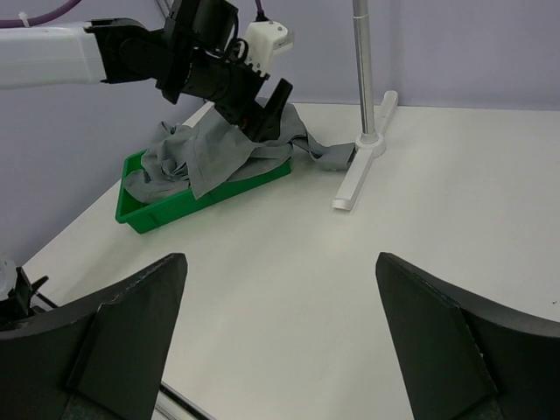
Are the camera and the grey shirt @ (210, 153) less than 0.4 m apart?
no
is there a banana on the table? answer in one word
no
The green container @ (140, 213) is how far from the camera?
The depth is 0.66 m.
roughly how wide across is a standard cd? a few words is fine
about 12 centimetres
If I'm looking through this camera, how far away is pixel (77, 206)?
It's about 0.86 m away.
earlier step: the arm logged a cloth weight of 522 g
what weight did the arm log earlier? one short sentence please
the arm logged a weight of 522 g.
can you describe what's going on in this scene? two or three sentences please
a black and white robot arm reaches in from the upper left over a green tray with a crumpled grey cloth in it. the tray is on a white table, near a metal pole on a white base. two dark gripper fingers show at the bottom of the view.
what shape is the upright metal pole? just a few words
a long, thin cylinder
